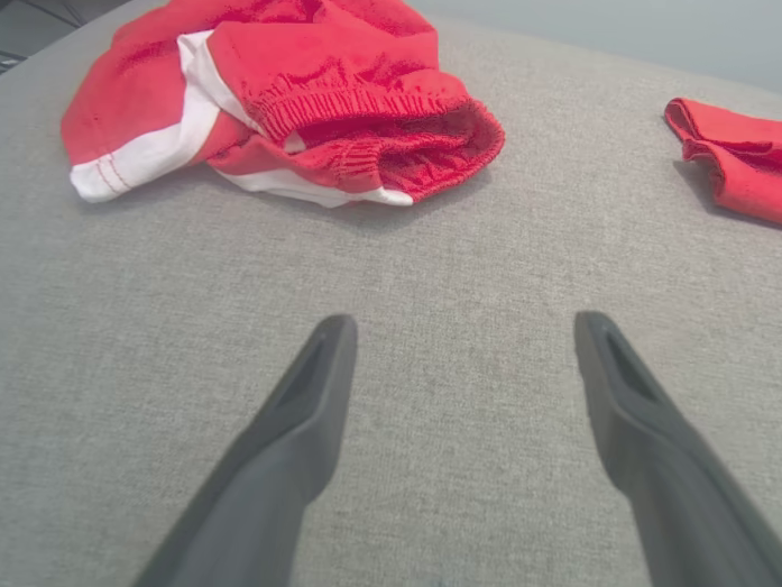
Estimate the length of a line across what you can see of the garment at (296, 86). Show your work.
Real size ≈ 17.4 cm
Endpoints: (82, 83), (464, 90)
Size in pixels = sqrt((464 - 82)^2 + (90 - 83)^2) = 382 px
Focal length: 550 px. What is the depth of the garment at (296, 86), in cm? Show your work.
Depth = focal length * real size / size in pixels = 550 * 17.4 / 382 = 25.1 cm
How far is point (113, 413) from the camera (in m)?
0.171
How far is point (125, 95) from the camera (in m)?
0.241
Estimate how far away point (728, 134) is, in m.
0.337
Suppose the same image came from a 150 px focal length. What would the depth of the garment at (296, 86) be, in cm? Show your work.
Depth = focal length * real size / size in pixels = 150 * 17.4 / 382 = 6.8 cm
